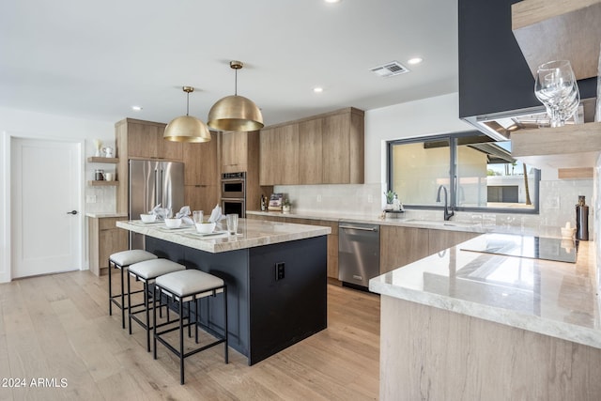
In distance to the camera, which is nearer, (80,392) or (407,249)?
(80,392)

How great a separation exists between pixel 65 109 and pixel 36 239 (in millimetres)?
2002

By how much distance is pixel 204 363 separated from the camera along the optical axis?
2.36 meters

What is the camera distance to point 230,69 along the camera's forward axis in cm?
307

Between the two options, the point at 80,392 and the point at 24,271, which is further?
the point at 24,271

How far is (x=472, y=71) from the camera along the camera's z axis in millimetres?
1487

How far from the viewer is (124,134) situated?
515cm

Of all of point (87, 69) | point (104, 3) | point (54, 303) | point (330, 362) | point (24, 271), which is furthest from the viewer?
point (24, 271)

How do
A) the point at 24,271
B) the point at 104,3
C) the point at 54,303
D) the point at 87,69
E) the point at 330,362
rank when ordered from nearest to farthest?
the point at 104,3, the point at 330,362, the point at 87,69, the point at 54,303, the point at 24,271

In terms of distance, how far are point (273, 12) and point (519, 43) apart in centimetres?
161

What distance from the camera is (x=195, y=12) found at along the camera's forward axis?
2105 mm

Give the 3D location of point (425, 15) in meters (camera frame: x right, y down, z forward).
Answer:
(0.82, -1.21, 2.13)

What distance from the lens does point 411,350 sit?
121 cm

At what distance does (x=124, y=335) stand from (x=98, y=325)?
1.35 feet

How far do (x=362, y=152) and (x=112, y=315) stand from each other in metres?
3.58

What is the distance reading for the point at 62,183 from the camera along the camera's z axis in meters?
5.04

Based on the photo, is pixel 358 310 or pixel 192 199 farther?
pixel 192 199

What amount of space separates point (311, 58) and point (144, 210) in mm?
3778

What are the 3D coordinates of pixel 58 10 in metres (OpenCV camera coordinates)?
(-1.56, -1.22, 2.09)

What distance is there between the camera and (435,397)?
1.16 m

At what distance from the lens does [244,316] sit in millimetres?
2410

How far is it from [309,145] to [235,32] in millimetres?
2617

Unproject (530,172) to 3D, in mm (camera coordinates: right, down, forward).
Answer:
(2418, -297, 3418)
